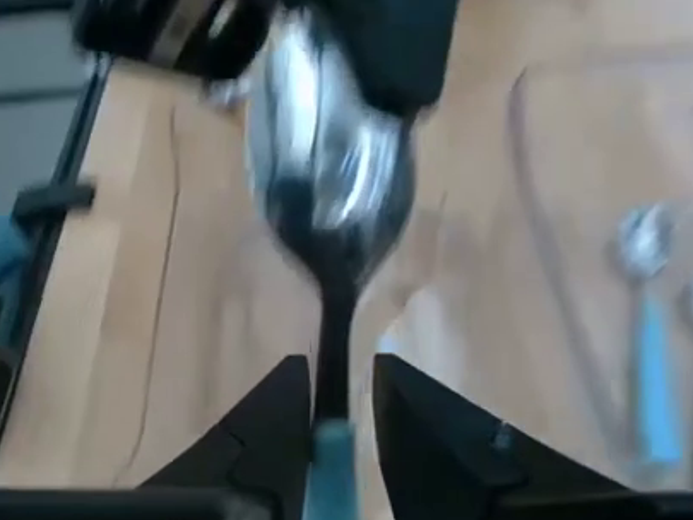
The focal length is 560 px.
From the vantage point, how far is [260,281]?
33.9 cm

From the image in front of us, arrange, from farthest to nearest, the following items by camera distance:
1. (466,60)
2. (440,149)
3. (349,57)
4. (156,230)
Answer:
(466,60), (440,149), (156,230), (349,57)

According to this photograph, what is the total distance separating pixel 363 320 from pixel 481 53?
0.268m

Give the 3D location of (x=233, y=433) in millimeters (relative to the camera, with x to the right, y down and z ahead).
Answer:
(-15, 22, 69)

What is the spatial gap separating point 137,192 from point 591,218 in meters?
0.302

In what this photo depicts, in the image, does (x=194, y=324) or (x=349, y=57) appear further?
(x=194, y=324)

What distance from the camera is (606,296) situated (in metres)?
0.329

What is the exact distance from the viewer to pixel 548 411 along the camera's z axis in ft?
0.945

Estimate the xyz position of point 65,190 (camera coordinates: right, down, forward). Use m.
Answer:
(-0.201, -0.050, 0.378)

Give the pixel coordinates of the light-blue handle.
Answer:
(324,466)

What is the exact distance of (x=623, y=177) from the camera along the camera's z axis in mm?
384

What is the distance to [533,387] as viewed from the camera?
11.67 inches

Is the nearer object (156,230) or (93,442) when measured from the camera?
(93,442)

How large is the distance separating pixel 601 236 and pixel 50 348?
1.113 feet

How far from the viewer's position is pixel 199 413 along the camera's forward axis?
288 mm

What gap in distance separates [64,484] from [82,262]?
5.67 inches

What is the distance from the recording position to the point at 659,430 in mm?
275

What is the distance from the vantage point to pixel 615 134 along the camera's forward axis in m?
0.409
